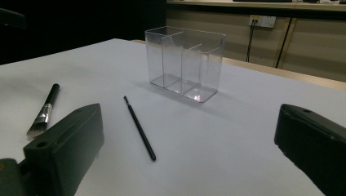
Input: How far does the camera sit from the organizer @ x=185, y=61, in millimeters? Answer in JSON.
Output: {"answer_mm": 274}
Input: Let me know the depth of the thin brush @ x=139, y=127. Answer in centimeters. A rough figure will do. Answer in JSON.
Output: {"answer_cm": 24}
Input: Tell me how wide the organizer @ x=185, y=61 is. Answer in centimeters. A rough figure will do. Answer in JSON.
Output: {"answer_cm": 13}
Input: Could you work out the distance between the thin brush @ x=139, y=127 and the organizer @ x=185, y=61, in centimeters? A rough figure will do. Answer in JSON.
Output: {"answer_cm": 12}
